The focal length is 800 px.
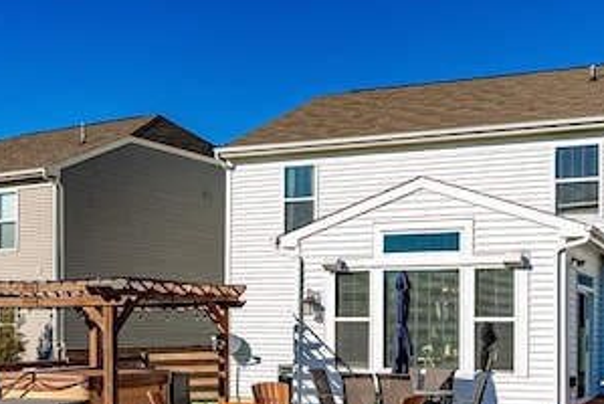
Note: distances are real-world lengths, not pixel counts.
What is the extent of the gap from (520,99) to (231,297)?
7245 mm

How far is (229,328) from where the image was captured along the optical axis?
14.5 metres

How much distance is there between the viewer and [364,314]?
12807 mm

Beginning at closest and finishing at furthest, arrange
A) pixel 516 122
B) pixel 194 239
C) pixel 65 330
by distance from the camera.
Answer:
pixel 516 122 → pixel 65 330 → pixel 194 239

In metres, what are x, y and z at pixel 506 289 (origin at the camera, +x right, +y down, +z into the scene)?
(3.07, 1.31, 11.71)

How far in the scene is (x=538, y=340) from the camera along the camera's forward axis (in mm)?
11321

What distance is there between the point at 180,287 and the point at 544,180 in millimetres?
6886

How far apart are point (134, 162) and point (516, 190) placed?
10871 millimetres

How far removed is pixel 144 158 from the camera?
72.4ft

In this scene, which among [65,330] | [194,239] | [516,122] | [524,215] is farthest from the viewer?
[194,239]

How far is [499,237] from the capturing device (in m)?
11.8

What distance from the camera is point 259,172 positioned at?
1732 centimetres

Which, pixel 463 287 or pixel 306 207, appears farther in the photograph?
pixel 306 207

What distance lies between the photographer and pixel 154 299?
11782mm

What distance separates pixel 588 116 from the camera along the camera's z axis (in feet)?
46.3

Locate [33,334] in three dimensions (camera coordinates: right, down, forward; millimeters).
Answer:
(-6275, 3162, 19613)

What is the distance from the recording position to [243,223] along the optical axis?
55.7 feet

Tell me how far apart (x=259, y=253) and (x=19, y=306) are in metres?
5.47

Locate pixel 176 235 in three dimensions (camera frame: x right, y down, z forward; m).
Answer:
(-3.39, 0.95, 22.62)

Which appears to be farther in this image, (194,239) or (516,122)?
(194,239)

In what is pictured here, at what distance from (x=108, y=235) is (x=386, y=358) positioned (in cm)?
1049

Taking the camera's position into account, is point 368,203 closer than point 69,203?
Yes

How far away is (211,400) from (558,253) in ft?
27.6
